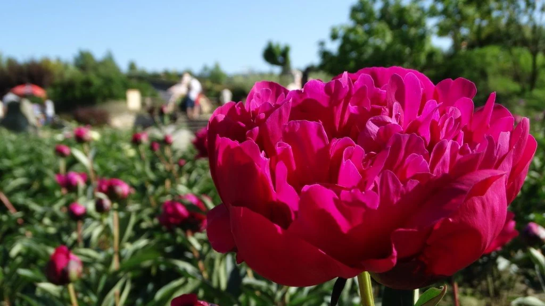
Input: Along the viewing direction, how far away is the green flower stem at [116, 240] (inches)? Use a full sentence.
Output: In camera coordinates, the green flower stem at [116, 240] has a depth of 31.1 in.
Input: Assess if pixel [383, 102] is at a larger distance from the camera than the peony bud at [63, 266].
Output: no
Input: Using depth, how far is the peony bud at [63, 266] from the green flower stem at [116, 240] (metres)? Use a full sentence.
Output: A straight line from the peony bud at [63, 266] to the green flower stem at [116, 240] would be 0.156 m long.
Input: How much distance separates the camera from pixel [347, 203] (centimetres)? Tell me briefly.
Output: Looking through the camera, pixel [347, 203] is about 33.9 cm away.
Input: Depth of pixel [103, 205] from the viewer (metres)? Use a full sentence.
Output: From where the picture was taken, pixel [103, 205] is about 0.837 m away.
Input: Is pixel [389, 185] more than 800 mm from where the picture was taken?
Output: no
